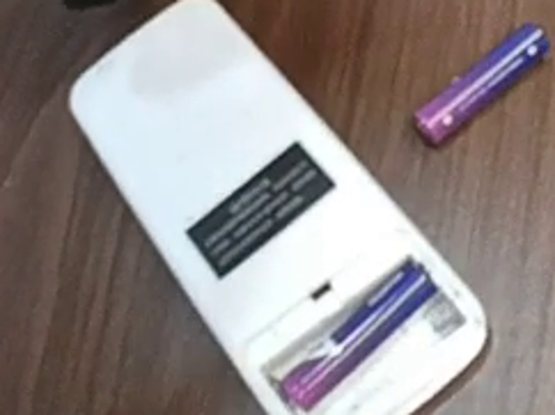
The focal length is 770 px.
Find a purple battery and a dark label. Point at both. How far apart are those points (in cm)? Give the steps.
Purple battery: at (521, 51), depth ≈ 19.8 cm
Dark label: at (287, 186), depth ≈ 19.0 cm
Offset in the image plane ≈ 7.2 cm
Depth offset = 19.8 − 19.0 = 0.8 cm
Distance = √(offset in the image plane² + depth offset²) = √(7.2² + 0.8²) = 7.2 cm
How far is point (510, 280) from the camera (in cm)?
18.3
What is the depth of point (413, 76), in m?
0.214
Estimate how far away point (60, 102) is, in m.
0.246
